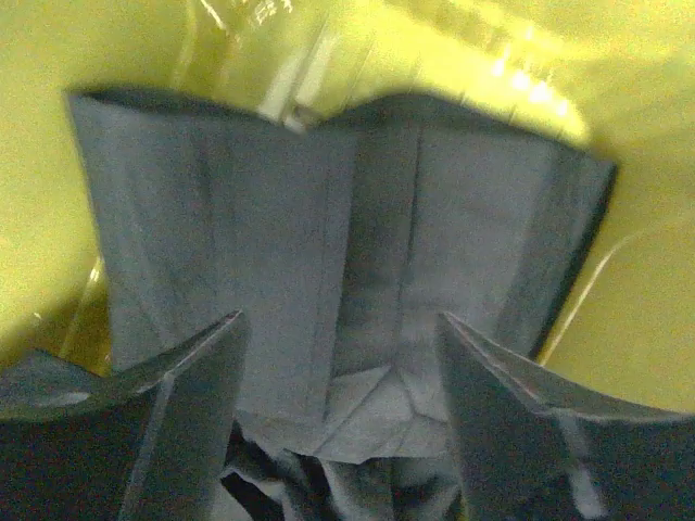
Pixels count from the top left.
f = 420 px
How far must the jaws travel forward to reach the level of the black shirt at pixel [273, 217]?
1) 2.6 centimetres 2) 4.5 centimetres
2)

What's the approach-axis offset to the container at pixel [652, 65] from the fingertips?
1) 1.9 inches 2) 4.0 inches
2)

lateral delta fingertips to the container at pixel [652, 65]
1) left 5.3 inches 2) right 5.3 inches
2)

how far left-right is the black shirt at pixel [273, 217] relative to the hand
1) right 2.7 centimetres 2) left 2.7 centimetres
2)

